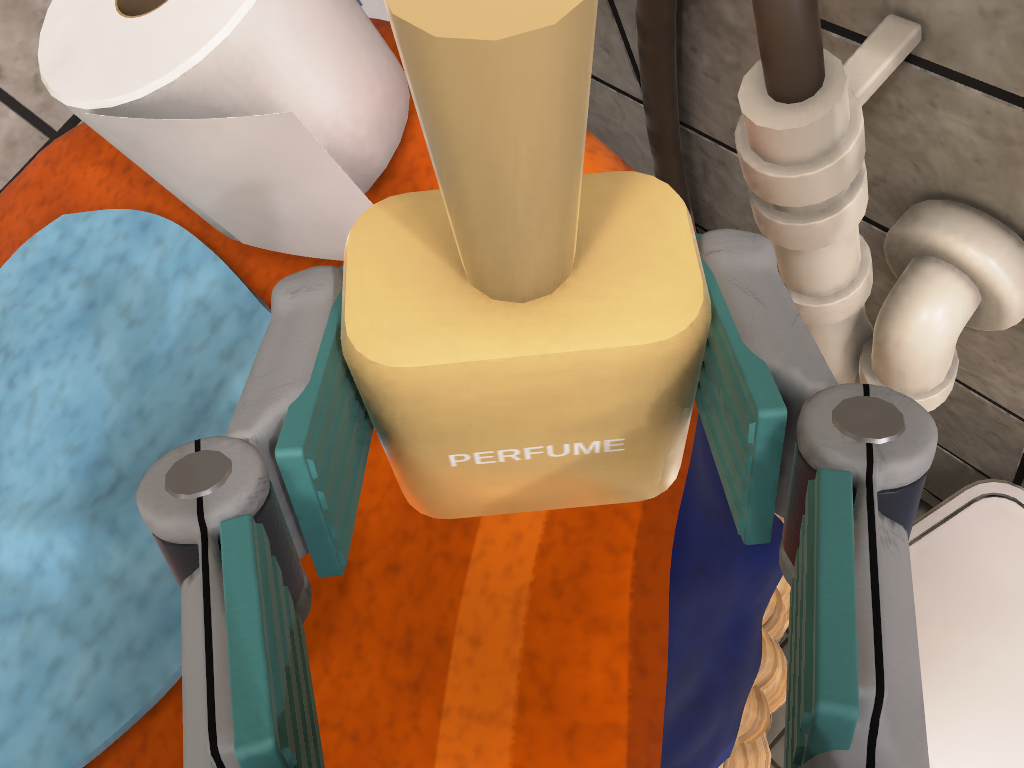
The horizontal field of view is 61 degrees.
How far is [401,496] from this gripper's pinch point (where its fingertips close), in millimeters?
198

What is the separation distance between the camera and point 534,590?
0.289 m

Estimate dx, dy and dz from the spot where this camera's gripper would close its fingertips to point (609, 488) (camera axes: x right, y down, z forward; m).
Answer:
(0.014, 0.022, 0.015)

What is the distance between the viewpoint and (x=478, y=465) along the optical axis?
140 mm

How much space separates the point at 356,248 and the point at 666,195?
0.150 ft

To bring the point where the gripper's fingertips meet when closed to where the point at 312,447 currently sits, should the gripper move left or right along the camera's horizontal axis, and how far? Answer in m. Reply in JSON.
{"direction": "left", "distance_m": 0.027}

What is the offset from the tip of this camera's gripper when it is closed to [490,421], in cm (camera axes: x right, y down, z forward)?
(-0.6, 1.0, -0.8)

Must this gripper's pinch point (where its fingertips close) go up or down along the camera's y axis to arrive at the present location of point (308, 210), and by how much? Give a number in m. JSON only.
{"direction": "up", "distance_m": 0.063}

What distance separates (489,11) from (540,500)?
9.0 centimetres

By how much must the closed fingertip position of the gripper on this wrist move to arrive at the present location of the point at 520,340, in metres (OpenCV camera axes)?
(-0.001, -0.002, -0.020)

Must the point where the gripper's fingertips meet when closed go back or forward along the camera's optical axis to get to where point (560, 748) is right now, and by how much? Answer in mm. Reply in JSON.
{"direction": "forward", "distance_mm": 131}

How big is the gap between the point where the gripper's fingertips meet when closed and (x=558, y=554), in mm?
166

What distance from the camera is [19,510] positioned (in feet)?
1.270

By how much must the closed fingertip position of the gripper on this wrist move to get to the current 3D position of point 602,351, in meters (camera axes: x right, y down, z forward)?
(0.010, 0.000, -0.020)

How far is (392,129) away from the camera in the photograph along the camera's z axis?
390mm

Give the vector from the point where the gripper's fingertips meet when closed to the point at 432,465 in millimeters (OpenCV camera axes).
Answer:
(-15, 17, 3)

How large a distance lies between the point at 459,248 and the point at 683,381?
0.037 meters

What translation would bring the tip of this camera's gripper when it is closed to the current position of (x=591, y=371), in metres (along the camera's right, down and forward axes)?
(0.008, 0.002, -0.018)

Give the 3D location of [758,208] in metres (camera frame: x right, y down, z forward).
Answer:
(0.109, -0.077, 0.386)

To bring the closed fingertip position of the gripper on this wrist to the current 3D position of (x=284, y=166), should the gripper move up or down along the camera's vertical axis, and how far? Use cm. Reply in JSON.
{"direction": "up", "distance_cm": 7.3}
